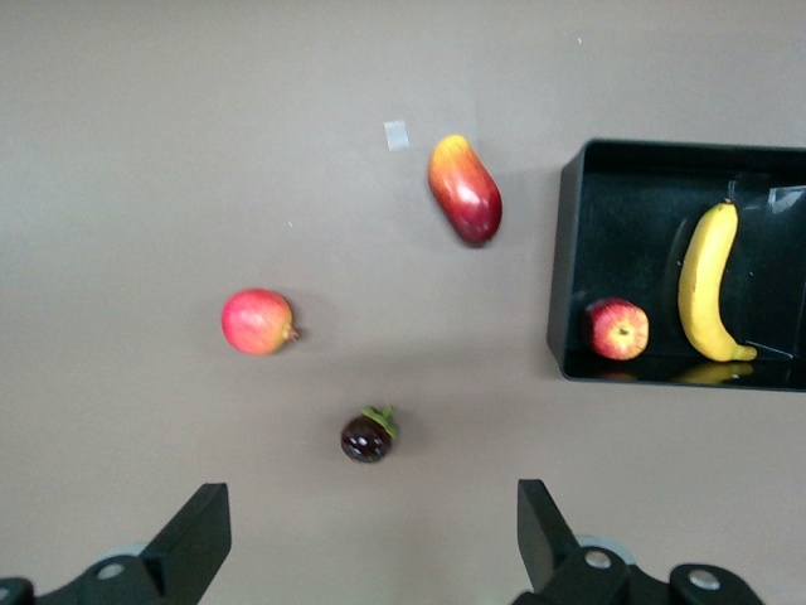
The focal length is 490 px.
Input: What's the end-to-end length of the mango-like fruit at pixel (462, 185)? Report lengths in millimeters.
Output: 116 millimeters.
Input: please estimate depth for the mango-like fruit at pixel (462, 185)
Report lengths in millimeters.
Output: 518 millimeters.
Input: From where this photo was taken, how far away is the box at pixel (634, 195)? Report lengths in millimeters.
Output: 566 millimeters.
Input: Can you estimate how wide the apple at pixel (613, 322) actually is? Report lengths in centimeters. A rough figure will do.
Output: 7 centimeters.
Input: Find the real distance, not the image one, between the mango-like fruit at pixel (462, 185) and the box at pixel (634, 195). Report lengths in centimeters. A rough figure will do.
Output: 21 centimeters.
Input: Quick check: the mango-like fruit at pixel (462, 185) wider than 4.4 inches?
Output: No.
